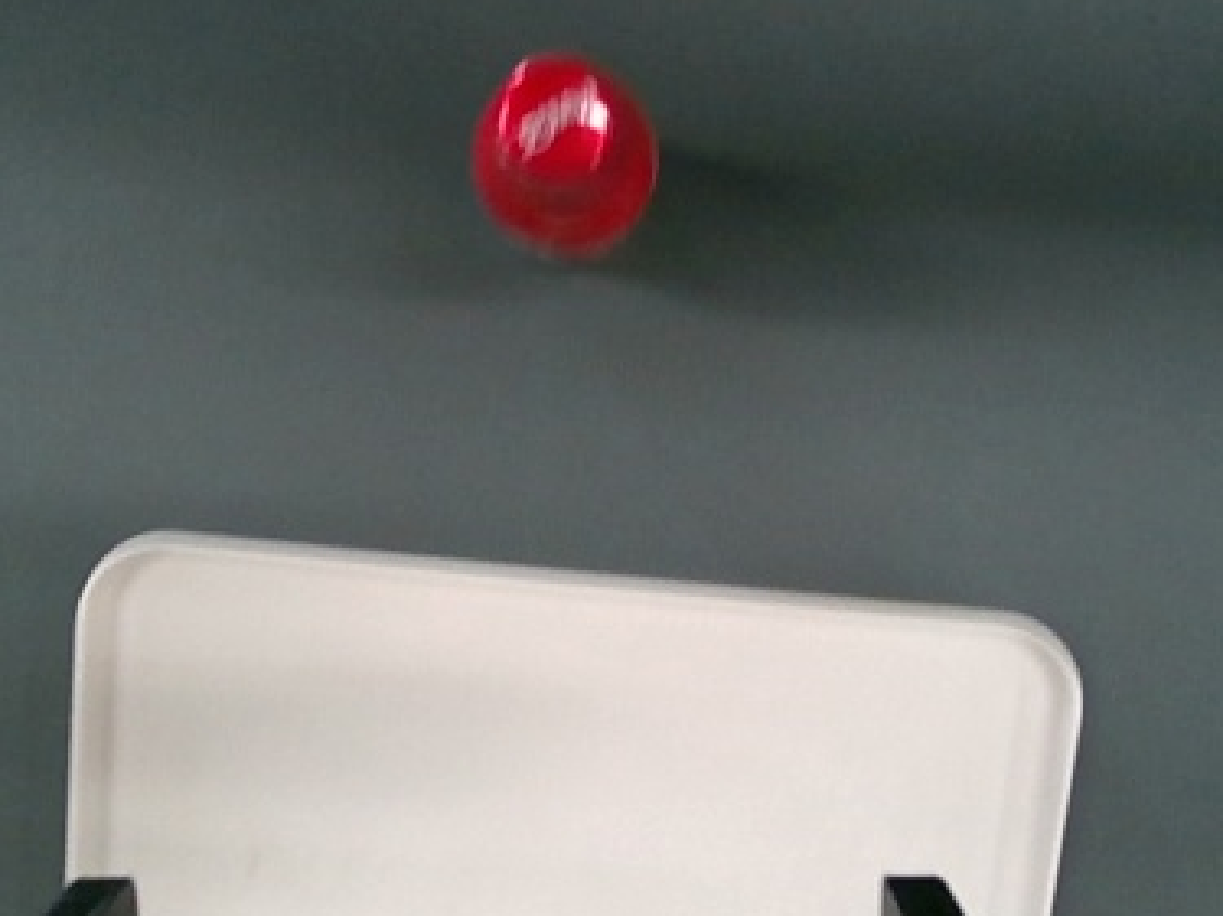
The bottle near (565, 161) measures 54 mm across.
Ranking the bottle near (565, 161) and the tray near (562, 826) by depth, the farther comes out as the tray.
